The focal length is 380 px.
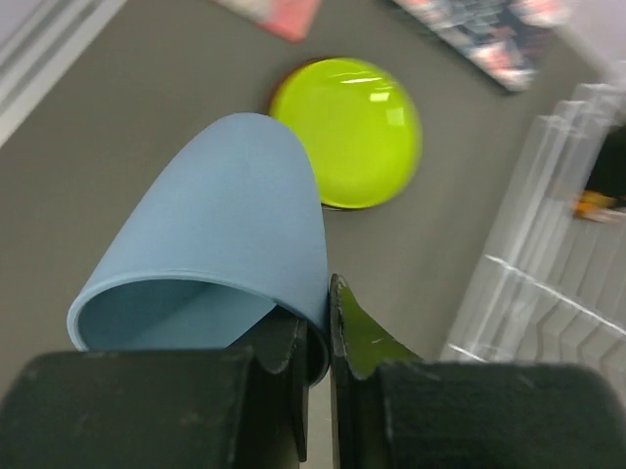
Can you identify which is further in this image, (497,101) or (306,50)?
(497,101)

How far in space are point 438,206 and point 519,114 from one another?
164 millimetres

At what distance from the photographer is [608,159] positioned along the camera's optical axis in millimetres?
379

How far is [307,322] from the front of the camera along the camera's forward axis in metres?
0.099

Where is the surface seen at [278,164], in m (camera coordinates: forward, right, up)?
(0.139, -0.014, 0.026)

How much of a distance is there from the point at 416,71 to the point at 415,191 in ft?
0.455

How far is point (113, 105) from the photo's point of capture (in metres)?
0.362

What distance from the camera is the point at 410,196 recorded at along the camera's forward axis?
42.9cm

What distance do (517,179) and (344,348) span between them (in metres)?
0.458

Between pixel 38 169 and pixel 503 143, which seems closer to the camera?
pixel 38 169

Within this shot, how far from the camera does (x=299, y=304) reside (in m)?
0.101

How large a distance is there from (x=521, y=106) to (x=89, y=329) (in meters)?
0.514

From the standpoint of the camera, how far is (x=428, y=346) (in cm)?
42.7

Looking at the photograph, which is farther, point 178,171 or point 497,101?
point 497,101

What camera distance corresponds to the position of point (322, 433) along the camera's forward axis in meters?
0.396

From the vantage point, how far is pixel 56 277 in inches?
13.57

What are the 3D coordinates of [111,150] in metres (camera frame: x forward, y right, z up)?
(0.360, -0.197, 0.080)

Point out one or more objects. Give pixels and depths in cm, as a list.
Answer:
- cup [210,215]: 10.8 cm
- tabletop [127,127]: 36.4 cm
- plate [352,132]: 39.9 cm
